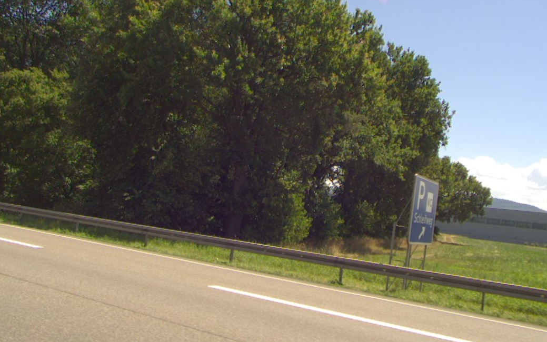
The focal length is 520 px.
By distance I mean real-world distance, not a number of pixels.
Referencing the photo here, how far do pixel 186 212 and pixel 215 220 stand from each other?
218 cm

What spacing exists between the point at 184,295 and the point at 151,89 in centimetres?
1798

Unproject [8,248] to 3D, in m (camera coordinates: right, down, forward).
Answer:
(-6.89, 1.93, 13.29)

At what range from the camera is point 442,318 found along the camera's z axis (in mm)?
10778

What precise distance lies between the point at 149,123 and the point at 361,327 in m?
22.1

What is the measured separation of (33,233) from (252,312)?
14.1m

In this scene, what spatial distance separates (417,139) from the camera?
48.3 metres

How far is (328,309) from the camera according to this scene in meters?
9.89

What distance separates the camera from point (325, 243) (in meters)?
41.3

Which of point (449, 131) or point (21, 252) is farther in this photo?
point (449, 131)

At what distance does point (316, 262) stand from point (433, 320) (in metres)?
5.57

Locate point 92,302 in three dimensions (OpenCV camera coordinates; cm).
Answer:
(-268, 188, 755)

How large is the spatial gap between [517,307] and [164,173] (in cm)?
1909

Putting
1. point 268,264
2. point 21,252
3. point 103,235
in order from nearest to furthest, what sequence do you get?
point 21,252 → point 268,264 → point 103,235

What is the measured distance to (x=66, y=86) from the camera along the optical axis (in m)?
30.1

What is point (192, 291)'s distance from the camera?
1000cm

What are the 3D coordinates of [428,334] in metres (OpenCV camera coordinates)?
(2.76, 2.79, 9.04)

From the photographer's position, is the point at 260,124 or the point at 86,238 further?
the point at 260,124

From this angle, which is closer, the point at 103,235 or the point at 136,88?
the point at 103,235

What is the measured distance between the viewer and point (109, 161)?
28.8 meters

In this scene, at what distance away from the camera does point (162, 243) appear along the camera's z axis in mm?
21183

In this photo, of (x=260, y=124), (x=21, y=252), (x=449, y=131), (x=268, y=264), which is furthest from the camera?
(x=449, y=131)

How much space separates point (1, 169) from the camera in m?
38.3
